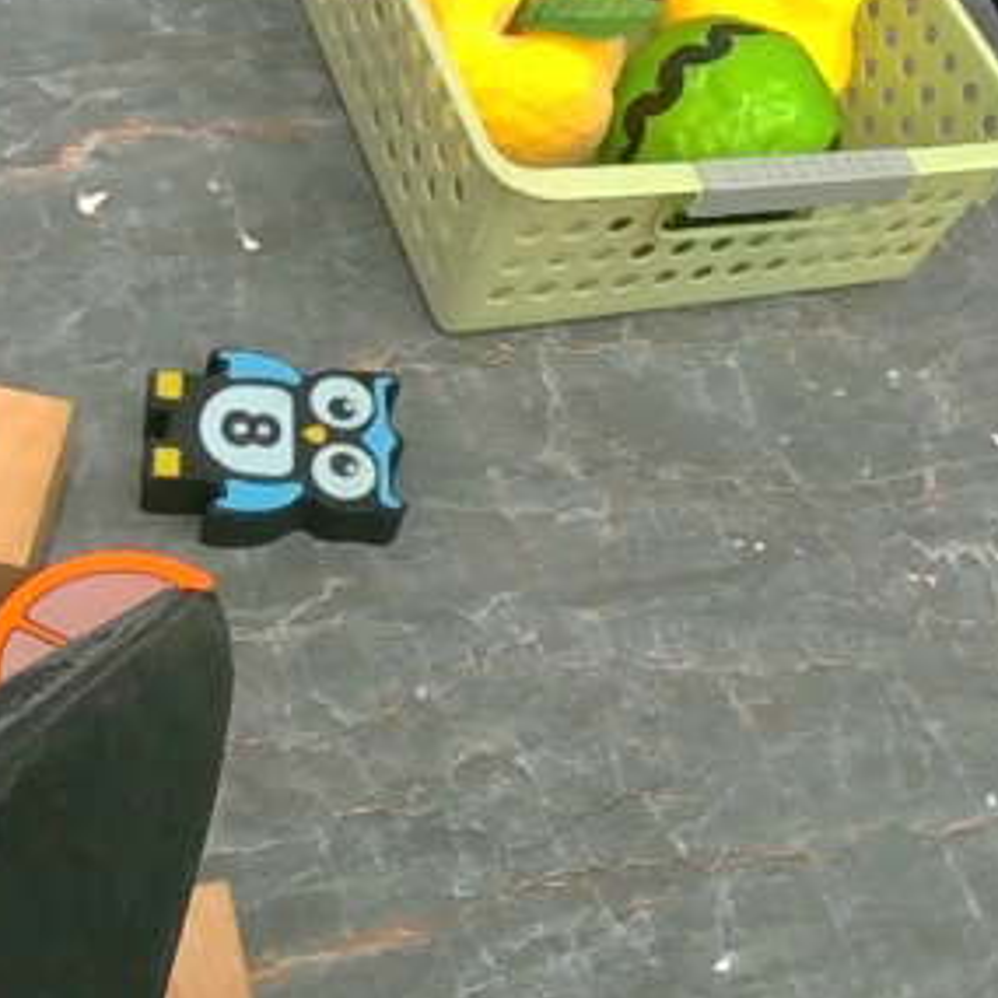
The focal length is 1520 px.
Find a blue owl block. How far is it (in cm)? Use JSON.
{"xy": [267, 442], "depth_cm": 41.0}
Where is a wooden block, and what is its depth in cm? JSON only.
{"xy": [8, 456], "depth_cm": 37.4}
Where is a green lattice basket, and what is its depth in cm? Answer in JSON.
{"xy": [548, 246], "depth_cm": 44.9}
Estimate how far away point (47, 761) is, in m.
0.10
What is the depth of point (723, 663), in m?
0.45
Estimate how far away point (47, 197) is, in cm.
45.1
